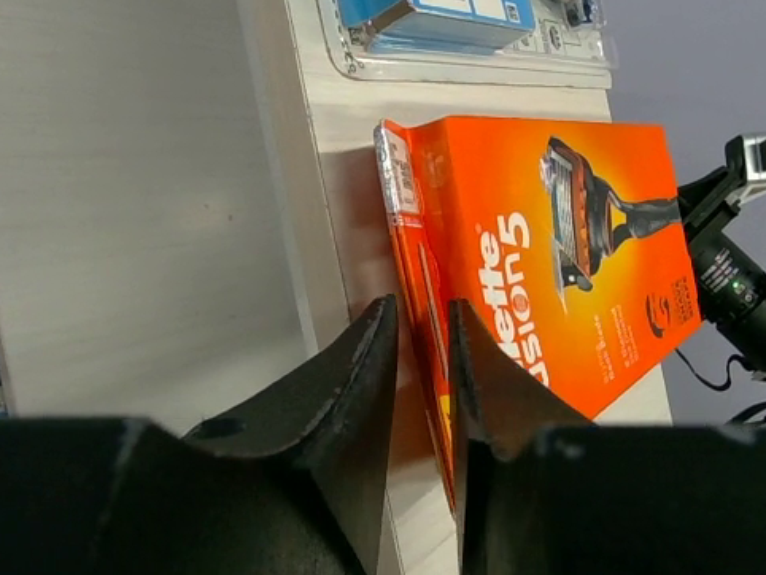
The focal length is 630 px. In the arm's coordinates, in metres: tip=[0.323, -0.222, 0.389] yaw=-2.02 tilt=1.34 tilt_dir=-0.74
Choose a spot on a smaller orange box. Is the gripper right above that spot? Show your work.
Smaller orange box: at (542, 221)
Where the gripper would land: (1, 375)
Offset right in the picture ≈ 0.052 m
Offset up in the picture ≈ 0.035 m
Picture right, in the arm's axes = (cos(yaw), sin(yaw)) = (cos(-2.02), sin(-2.02)) = (-0.434, -0.901)
Picture up, in the arm's axes = (-sin(yaw), cos(yaw)) = (0.901, -0.434)
Move = offset right × picture right + offset up × picture up = 0.052 × (-0.434, -0.901) + 0.035 × (0.901, -0.434) = (0.009, -0.062) m
Goal = tip + move = (0.323, -0.222) + (0.009, -0.062) = (0.332, -0.284) m
Length of the move = √(0.009² + (-0.062)²) = 0.063 m
Lined up (within 0.02 m)? 0.063 ≥ 0.02, so no
